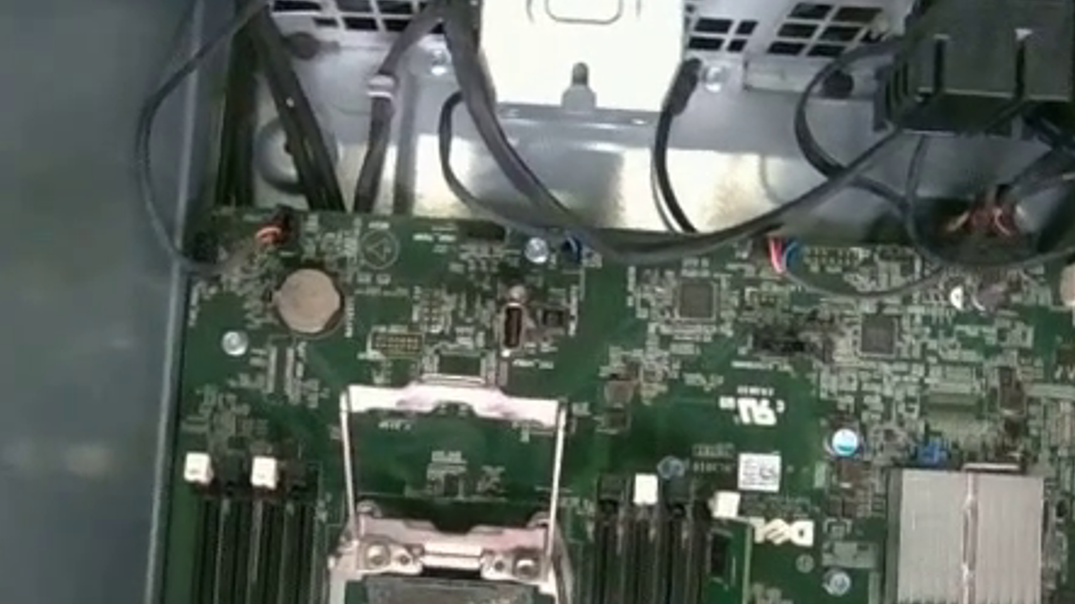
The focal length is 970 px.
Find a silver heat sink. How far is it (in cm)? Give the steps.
Pixel: (967, 539)
Endpoints: (889, 537), (1042, 543)
Size in pixels = sqrt((1042 - 889)**2 + (543 - 537)**2) = 153 px
True size ~ 4.7 cm
Distance from the camera = focal length * true size / size in pixels = 970 * 4.7 / 153 = 29.8 cm
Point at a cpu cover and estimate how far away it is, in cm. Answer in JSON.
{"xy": [450, 399], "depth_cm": 30.4}
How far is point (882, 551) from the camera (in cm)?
30.1
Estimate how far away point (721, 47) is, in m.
0.31
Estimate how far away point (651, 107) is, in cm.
22.8
